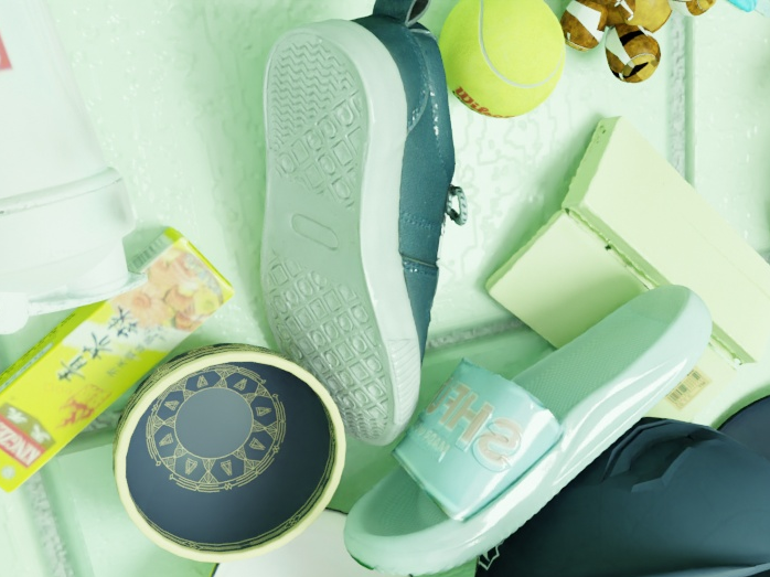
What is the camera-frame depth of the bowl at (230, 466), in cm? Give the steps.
Edge pixels: (113, 451), (346, 451)
Actual size across the view ≈ 12.1 cm
Size in the image = 346 - 113 = 233 px
Focal length ≈ 1010 px
Depth = focal length * actual size / size in the image = 1010 * 12.1 / 233 = 52.5 cm
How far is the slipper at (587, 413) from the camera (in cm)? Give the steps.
Edge pixels: (367, 566), (706, 306)
Actual size across the view ≈ 23.6 cm
Size in the image = sqrt((706 - 367)^2 + (566 - 306)^2) = 427 px
Depth = focal length * actual size / size in the image = 1010 * 23.6 / 427 = 55.8 cm
